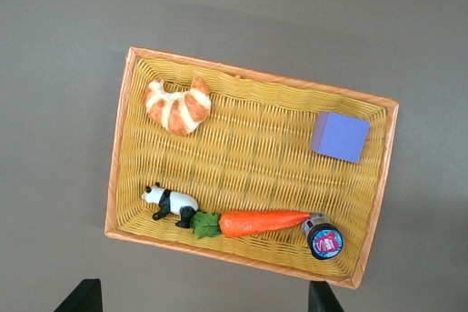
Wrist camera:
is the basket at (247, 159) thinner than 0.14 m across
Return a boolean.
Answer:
False
